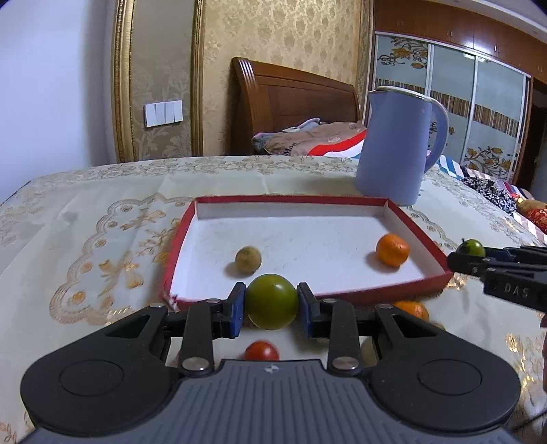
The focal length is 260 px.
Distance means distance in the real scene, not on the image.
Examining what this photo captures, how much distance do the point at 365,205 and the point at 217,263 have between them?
0.827 ft

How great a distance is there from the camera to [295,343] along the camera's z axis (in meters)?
0.206

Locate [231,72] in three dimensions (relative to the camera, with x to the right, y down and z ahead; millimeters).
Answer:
(-195, -770, 1099)

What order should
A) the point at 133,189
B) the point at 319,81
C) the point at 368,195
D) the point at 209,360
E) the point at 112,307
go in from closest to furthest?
the point at 209,360, the point at 112,307, the point at 133,189, the point at 368,195, the point at 319,81

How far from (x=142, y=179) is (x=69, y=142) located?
499 mm

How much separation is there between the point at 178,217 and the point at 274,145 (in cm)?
85.3

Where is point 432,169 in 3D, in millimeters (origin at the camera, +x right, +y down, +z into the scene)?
(572, -205, 761)

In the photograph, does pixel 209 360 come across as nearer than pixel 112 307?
Yes

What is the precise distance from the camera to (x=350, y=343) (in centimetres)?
7.0

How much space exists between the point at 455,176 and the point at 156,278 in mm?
1864

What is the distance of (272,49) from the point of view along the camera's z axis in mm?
1263

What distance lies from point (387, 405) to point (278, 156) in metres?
0.669

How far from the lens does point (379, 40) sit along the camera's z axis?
2653 millimetres

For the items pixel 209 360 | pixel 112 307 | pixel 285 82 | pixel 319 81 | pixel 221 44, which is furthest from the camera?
pixel 319 81

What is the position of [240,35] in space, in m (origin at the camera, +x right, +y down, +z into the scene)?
(-0.153, -0.986, 1.034)

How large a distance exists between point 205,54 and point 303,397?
123.5 cm

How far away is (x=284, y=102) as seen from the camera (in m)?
1.369

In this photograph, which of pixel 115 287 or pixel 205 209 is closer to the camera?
pixel 115 287

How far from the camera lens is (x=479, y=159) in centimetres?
246.9

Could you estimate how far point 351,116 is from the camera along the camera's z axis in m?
2.238

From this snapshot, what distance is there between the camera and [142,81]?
28.48 inches

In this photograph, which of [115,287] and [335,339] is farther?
[115,287]

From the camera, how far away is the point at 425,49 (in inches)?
91.34
